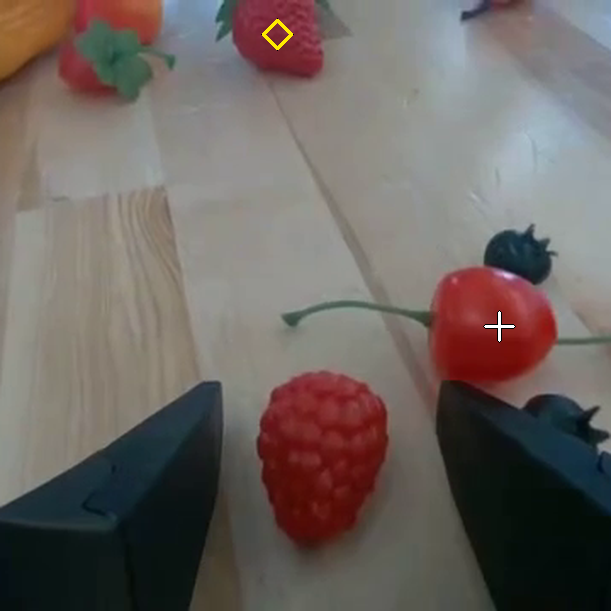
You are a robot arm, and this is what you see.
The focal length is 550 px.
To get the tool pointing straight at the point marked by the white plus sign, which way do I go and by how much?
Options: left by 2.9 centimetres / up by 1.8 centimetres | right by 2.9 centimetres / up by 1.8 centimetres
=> right by 2.9 centimetres / up by 1.8 centimetres
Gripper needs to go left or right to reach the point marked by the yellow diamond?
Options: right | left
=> left
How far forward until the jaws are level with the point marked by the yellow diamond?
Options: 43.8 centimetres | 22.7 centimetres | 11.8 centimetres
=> 11.8 centimetres
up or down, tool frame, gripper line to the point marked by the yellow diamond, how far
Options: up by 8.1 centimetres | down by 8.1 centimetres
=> up by 8.1 centimetres
